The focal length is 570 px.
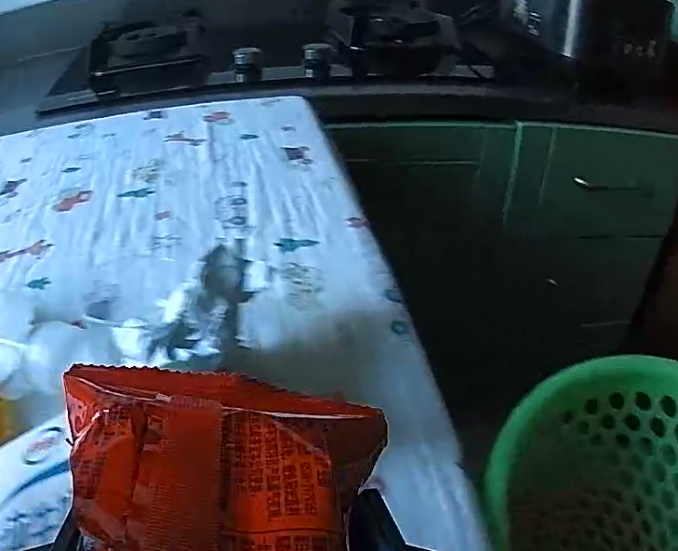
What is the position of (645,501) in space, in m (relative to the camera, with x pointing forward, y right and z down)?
(0.394, 0.260, 0.168)

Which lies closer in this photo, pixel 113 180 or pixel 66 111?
pixel 113 180

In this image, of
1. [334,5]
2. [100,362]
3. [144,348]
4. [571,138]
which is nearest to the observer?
[144,348]

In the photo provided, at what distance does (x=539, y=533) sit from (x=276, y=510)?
0.379 meters

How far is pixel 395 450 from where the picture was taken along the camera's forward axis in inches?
10.78

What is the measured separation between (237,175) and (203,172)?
0.035 metres

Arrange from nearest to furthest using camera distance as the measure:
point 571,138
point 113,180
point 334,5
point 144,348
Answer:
point 144,348 → point 113,180 → point 571,138 → point 334,5

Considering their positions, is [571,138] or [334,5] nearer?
[571,138]

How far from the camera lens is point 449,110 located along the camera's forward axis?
2.631 feet

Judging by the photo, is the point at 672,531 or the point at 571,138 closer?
the point at 672,531

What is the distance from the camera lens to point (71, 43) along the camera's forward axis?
107.1 centimetres

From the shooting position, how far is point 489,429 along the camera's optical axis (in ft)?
3.994

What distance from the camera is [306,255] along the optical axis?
40.8 centimetres

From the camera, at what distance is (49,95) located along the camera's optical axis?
792mm

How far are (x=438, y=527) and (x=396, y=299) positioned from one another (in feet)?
0.542

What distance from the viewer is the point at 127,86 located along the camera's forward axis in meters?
0.793

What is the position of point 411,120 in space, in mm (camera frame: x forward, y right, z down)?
(803, 109, -223)

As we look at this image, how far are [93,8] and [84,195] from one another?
0.803 meters

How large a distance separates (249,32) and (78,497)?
1.122m

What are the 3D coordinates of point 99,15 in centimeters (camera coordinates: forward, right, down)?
(105.9, -47.6, -57.6)

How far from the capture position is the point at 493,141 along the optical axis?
83.2 cm

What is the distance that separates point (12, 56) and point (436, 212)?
944 mm

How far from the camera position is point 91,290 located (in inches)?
14.50
